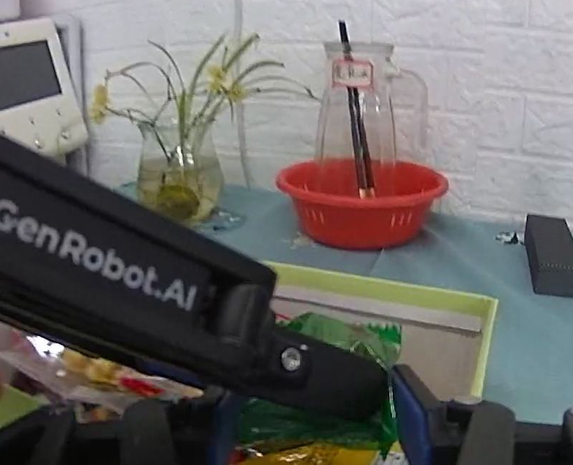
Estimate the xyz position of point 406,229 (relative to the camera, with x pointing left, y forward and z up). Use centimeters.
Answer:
(-12.5, 55.0, 0.4)

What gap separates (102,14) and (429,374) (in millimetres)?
739

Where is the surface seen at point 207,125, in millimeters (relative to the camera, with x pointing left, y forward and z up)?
(95, 638, 129)

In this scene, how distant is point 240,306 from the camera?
3.79 inches

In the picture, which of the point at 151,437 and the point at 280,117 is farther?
the point at 280,117

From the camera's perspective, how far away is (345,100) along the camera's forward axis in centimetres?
58.1

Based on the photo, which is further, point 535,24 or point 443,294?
point 535,24

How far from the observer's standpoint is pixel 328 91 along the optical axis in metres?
0.58

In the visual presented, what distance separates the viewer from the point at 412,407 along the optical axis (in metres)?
0.10

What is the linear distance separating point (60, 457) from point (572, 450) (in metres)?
0.08

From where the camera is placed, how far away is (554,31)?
0.53 m

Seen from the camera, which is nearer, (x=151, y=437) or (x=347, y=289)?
(x=151, y=437)

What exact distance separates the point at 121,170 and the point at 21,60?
24.4 centimetres

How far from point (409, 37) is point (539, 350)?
406 millimetres

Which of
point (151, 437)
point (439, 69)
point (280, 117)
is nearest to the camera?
point (151, 437)

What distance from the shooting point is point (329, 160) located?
621 mm

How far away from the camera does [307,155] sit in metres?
0.71

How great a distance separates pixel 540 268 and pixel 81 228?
453 millimetres

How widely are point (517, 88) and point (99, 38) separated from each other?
2.037ft

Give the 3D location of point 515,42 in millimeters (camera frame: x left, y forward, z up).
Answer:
(-263, 555, 222)

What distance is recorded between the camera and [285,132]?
71.4 cm

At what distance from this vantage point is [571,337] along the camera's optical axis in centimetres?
38.0

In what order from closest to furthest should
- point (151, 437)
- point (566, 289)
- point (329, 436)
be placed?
point (151, 437)
point (329, 436)
point (566, 289)
